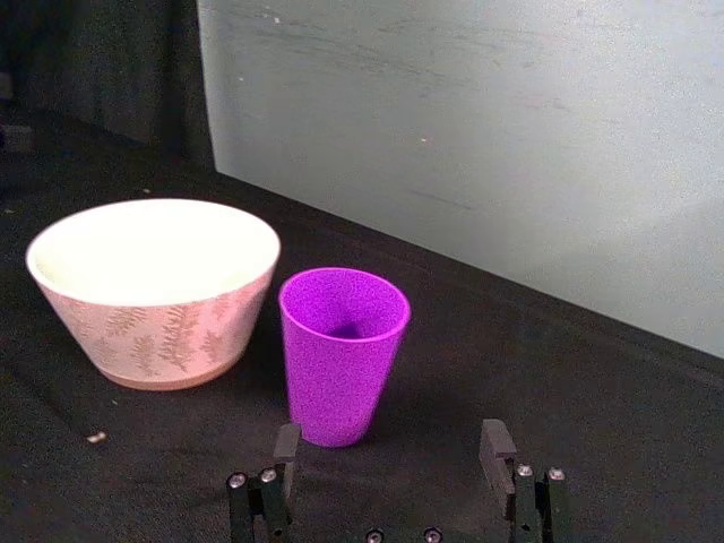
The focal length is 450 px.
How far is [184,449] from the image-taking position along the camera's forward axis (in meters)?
0.234

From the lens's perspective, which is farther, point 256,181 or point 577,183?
point 256,181

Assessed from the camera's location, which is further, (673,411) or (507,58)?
(507,58)

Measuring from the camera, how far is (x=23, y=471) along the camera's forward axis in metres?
0.214

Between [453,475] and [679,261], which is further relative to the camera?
[679,261]

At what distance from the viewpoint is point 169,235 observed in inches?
12.48

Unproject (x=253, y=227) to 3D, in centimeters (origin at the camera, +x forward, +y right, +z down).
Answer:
(30.7, -7.4, -3.0)

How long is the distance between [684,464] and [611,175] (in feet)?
1.512

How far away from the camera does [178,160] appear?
0.614 meters

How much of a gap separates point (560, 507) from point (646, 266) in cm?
63.5

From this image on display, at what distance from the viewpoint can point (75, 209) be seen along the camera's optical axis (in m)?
0.452

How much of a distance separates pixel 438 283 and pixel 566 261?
1.258ft

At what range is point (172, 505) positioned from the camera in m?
0.208

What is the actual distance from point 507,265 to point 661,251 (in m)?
0.220

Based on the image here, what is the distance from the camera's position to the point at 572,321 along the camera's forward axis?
38.7 cm

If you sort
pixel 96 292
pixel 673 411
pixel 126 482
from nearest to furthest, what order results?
pixel 126 482, pixel 96 292, pixel 673 411

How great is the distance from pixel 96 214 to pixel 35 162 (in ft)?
1.184

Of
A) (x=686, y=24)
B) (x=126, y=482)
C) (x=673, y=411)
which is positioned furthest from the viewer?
(x=686, y=24)

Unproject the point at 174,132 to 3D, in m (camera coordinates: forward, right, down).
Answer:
(0.872, -0.367, -0.274)

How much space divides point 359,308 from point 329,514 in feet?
0.348

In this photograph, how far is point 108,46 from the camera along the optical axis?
802mm

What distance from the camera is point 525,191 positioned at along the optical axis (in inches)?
27.24

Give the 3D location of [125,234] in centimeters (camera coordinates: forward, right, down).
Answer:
(30.0, -16.0, -2.5)
